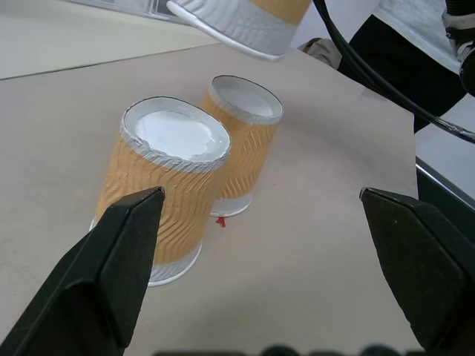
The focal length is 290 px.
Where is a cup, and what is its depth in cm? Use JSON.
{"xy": [172, 146], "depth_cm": 13.4}
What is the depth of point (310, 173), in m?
0.328
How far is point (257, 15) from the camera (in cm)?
14.8
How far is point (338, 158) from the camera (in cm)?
37.6
